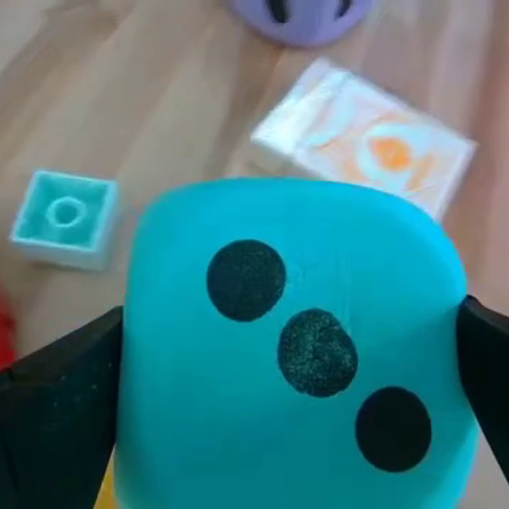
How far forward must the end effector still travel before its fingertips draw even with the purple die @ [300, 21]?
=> The purple die @ [300, 21]: 175 mm.
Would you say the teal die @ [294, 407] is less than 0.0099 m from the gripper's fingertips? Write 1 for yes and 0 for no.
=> 0
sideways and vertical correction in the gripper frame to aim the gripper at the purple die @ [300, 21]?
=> It's 10 mm right and 84 mm up.
